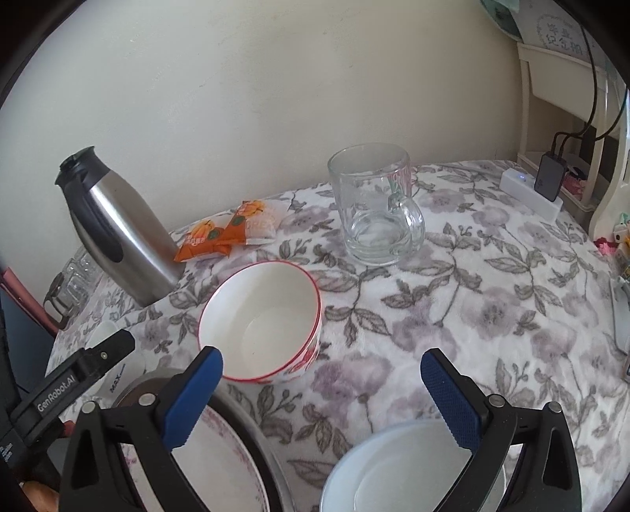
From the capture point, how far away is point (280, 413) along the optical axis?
189 mm

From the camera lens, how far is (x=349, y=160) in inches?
8.69

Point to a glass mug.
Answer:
(374, 205)

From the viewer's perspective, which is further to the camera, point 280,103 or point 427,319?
point 280,103

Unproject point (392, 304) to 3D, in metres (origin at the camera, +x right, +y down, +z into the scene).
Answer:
(0.071, 0.026, 0.228)

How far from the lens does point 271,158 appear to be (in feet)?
1.34

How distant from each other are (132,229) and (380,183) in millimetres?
322

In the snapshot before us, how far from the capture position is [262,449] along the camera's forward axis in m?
0.12

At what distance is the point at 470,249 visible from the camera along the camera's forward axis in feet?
0.80

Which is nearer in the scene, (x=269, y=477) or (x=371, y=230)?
(x=269, y=477)

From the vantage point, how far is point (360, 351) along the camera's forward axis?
0.21 meters

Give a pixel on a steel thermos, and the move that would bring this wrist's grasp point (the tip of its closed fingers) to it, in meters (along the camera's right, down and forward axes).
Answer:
[118, 229], offset (-0.272, -0.103, 0.110)

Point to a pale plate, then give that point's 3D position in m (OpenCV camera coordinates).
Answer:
(402, 473), at (0.058, 0.136, 0.121)

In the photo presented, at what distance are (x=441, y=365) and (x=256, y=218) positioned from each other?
29.7 cm

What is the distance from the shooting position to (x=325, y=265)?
0.28 metres

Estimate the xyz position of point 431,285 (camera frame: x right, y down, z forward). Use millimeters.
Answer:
(115, 8, 229)

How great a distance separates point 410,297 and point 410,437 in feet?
0.45

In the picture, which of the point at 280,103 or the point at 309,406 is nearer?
the point at 309,406

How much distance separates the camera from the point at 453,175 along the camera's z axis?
34.8 cm

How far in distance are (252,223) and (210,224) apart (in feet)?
0.28

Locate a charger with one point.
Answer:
(547, 177)

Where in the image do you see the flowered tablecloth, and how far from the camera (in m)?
[473, 315], 0.196 m

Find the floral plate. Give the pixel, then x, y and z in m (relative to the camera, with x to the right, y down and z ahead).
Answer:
(221, 453), at (-0.079, 0.142, 0.146)
